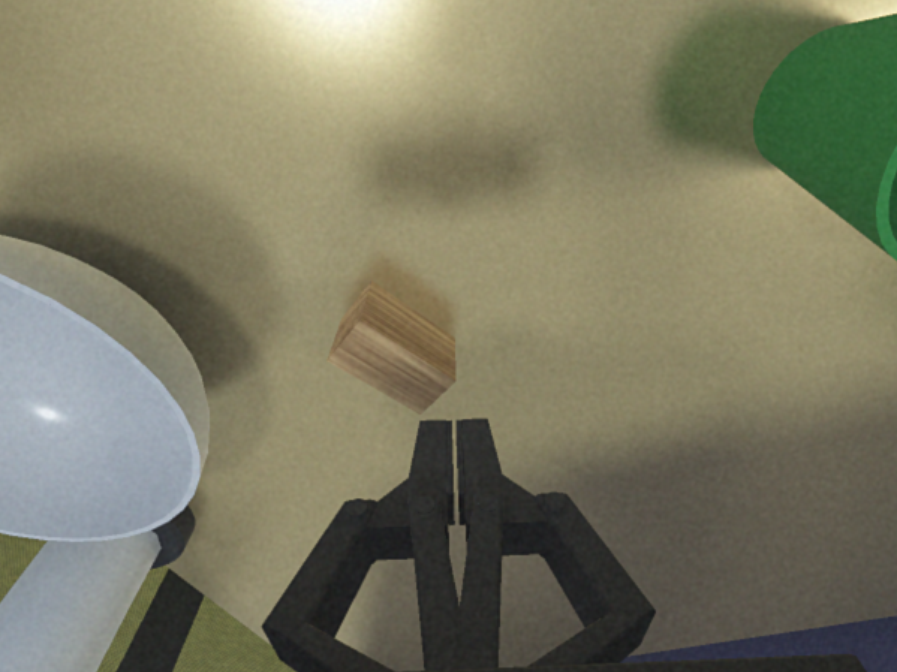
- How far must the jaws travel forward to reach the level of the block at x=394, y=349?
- 7.2 centimeters
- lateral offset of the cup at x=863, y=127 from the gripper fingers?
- right: 11.4 centimeters
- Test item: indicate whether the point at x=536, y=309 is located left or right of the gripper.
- right
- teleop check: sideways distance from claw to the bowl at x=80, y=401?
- left: 20.8 centimeters
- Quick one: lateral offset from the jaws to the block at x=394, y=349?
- left: 2.5 centimeters
